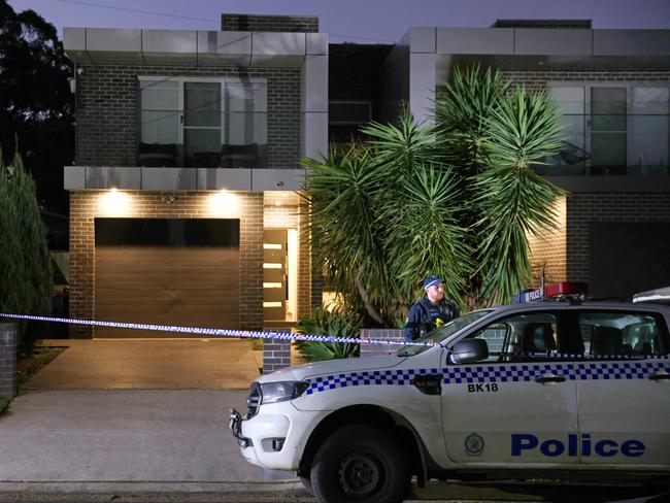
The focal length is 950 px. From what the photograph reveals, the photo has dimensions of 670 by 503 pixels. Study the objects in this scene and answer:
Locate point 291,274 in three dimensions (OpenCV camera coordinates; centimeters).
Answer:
(-99, 52, 2144)

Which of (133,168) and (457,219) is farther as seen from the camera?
(133,168)

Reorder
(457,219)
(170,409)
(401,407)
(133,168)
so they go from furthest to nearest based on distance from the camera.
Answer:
(133,168)
(457,219)
(170,409)
(401,407)

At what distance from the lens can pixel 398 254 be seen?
12.7 metres

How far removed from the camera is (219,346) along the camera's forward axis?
1664 centimetres

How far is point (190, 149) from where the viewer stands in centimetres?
1825

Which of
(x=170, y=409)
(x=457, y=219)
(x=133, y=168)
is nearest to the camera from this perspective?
(x=170, y=409)

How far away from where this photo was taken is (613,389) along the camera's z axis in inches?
270

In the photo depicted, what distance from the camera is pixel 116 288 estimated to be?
59.7 ft

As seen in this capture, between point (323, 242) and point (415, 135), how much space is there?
6.52 feet

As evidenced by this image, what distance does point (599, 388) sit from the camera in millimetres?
6863

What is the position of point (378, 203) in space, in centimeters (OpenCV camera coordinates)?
(60, -66, 1302)

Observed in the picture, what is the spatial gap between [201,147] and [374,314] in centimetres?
639

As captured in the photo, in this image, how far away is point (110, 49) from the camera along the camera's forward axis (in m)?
17.6

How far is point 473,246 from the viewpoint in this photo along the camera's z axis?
12969mm

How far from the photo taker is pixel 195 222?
18.5 metres

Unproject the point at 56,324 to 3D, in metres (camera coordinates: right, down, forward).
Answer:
(-5.48, 1.43, 18.72)

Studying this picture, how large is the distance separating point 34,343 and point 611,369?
1116 centimetres

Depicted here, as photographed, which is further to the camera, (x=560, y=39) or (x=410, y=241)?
(x=560, y=39)

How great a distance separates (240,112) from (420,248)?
719 cm

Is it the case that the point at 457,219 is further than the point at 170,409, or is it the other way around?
the point at 457,219

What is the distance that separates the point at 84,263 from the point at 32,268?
3.29 m

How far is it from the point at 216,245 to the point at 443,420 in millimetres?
12122
